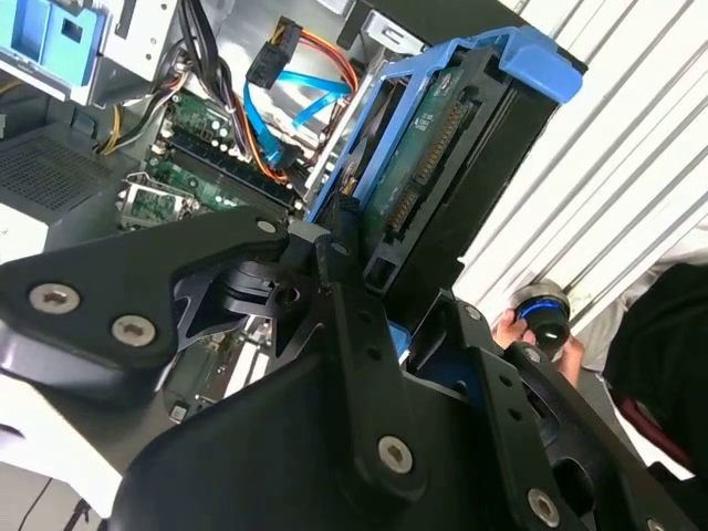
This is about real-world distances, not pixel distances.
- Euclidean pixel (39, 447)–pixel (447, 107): 11.0 centimeters.
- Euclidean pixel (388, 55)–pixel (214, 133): 22.5 centimeters.
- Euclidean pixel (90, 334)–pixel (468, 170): 9.0 centimeters.
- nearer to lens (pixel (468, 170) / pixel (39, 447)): Pixel (39, 447).
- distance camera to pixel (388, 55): 25.9 centimeters.
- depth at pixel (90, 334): 6.2 centimeters.
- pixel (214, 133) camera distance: 42.2 centimeters.
